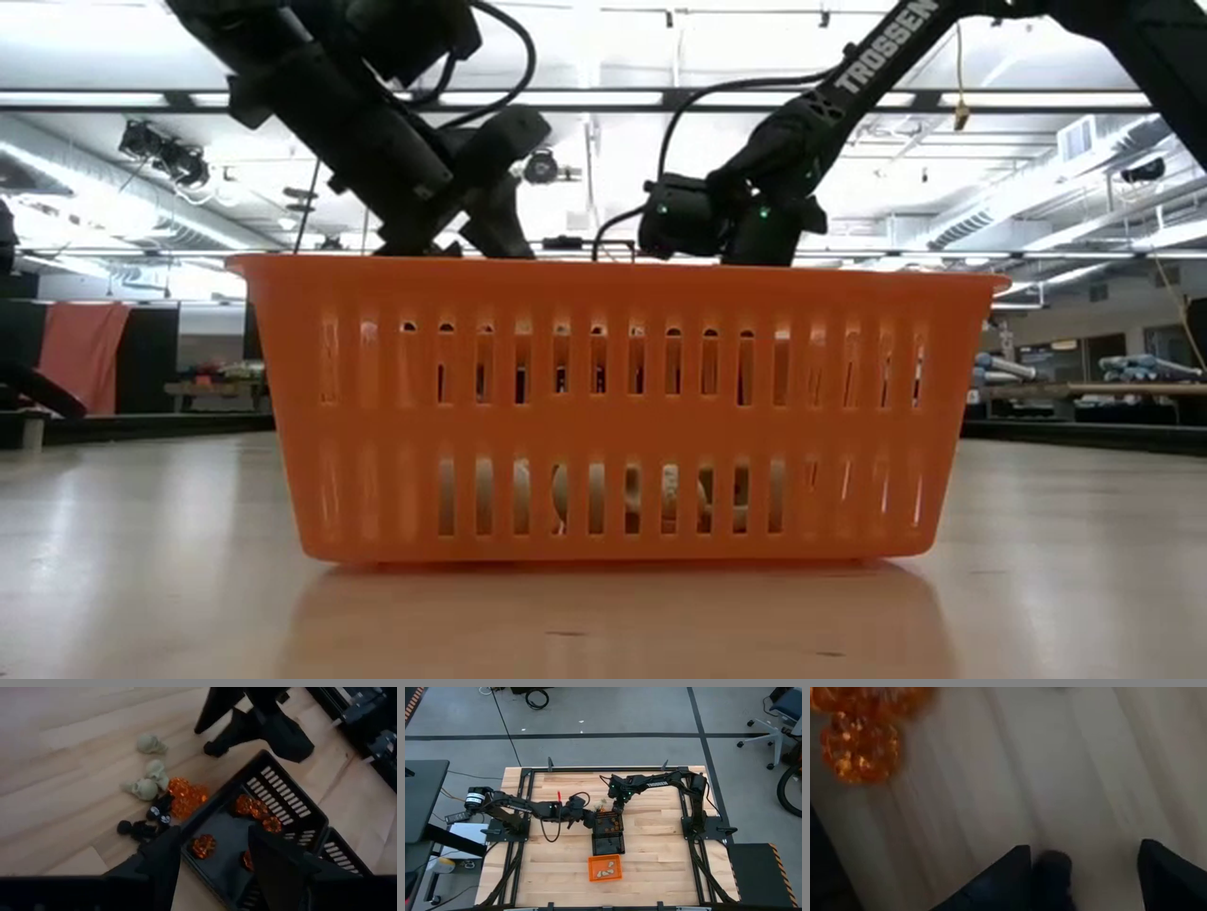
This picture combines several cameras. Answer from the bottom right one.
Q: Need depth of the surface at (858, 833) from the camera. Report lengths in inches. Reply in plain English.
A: The surface at (858, 833) appears at a camera distance of 5.0 inches.
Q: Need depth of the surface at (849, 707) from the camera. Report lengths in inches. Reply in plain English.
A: The surface at (849, 707) appears at a camera distance of 4.6 inches.
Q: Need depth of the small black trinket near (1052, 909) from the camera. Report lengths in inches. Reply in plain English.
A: The small black trinket near (1052, 909) appears at a camera distance of 4.3 inches.
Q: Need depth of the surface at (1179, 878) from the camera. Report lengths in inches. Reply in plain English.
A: The surface at (1179, 878) appears at a camera distance of 3.0 inches.
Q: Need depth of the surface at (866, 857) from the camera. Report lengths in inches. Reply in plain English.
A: The surface at (866, 857) appears at a camera distance of 5.0 inches.
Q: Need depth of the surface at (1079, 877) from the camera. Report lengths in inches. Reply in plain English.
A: The surface at (1079, 877) appears at a camera distance of 4.3 inches.
